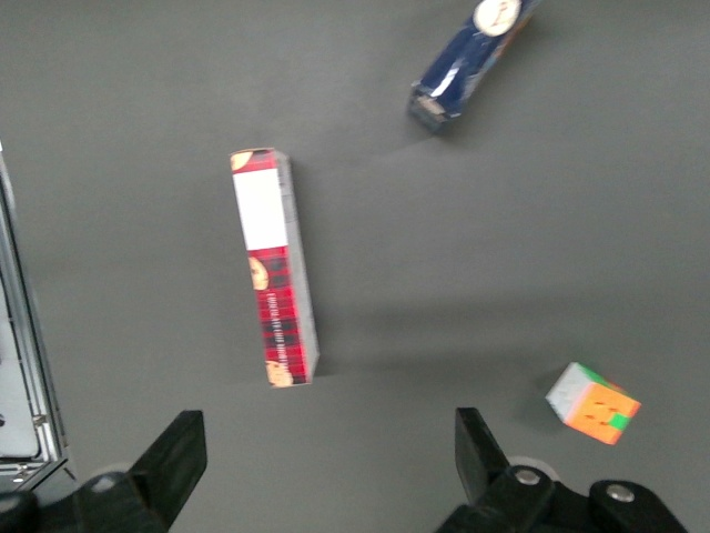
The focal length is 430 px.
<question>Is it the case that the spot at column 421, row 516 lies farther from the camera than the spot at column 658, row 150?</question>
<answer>yes</answer>
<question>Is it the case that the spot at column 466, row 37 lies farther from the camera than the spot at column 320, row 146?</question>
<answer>no</answer>
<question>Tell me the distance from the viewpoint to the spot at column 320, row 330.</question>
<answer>Depth: 51.7 centimeters.</answer>
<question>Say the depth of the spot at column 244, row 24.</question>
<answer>It's about 45.6 centimeters away.</answer>
